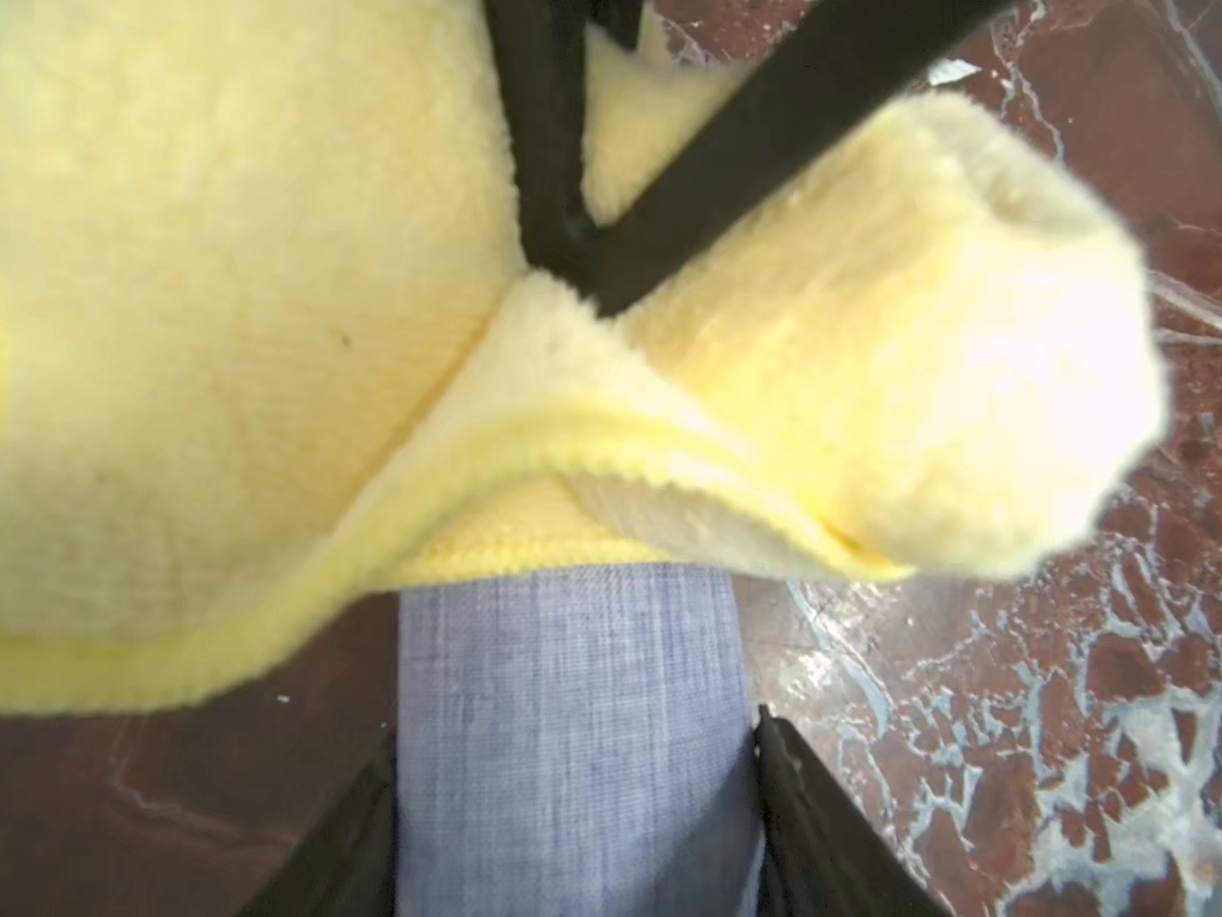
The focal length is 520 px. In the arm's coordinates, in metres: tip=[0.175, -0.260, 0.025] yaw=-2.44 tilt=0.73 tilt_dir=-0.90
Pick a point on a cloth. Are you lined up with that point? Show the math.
Cloth: pixel (579, 788)
Going straight down, the gripper lands at: (595, 747)
Gap right in the image ≈ -0.002 m
Gap up in the image ≈ 0.001 m
Image right, in the arm's axes = (cos(yaw), sin(yaw)) = (cos(-2.44), sin(-2.44)) = (-0.764, -0.645)
Image up, in the arm's axes = (-sin(yaw), cos(yaw)) = (0.645, -0.764)
Move = gap right × image right + gap up × image up = -0.002 × (-0.764, -0.645) + 0.001 × (0.645, -0.764) = (0.002, 0.001) m
Target = tip + move = (0.175, -0.260) + (0.002, 0.001) = (0.177, -0.259) m
Length of the move = √(0.002² + 0.001²) = 0.002 m
Lined up (within 0.02 m)? 0.002 < 0.02, so yes
